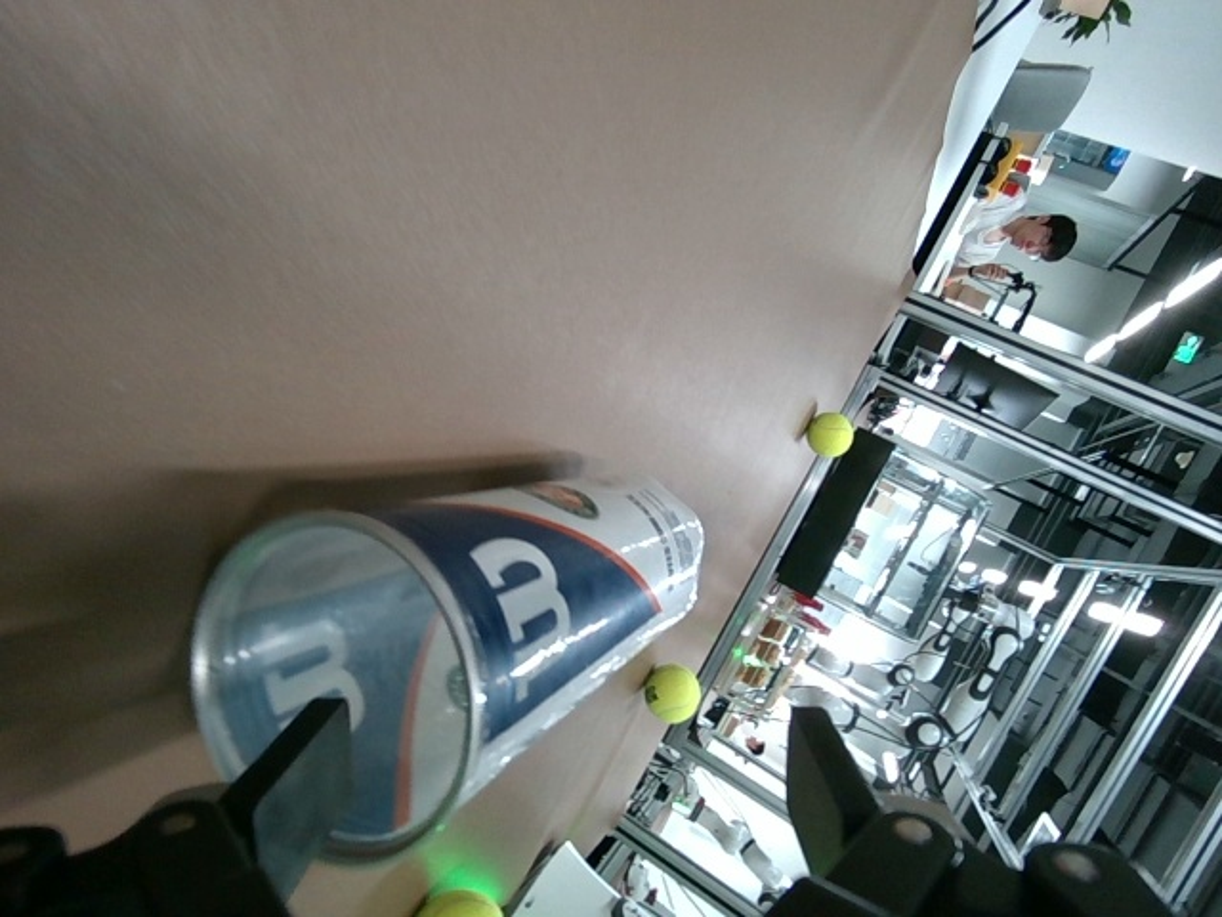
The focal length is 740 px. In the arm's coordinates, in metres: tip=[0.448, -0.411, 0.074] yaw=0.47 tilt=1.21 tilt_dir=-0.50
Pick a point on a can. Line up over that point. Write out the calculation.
Can: at (464, 619)
Going straight down, the gripper lands at: (506, 703)
Offset right in the picture: about 0.006 m (measured parallel to the ground, though from here the point appears left of the landing spot)
Offset up in the picture: about 0.021 m
Picture right, in the arm's axes = (cos(yaw), sin(yaw)) = (cos(0.47), sin(0.47)) = (0.892, 0.453)
Picture up, in the arm's axes = (-sin(yaw), cos(yaw)) = (-0.453, 0.892)
Move = offset right * picture right + offset up * picture up = 0.006 * (0.892, 0.453) + 0.021 * (-0.453, 0.892) = (-0.004, 0.021) m
New position = tip + move = (0.448, -0.411) + (-0.004, 0.021) = (0.444, -0.390) m
Length of the move = sqrt((-0.004)^2 + 0.021^2) = 0.021 m
Lined up before moving (within 0.02 m)? 0.021 >= 0.02, so no
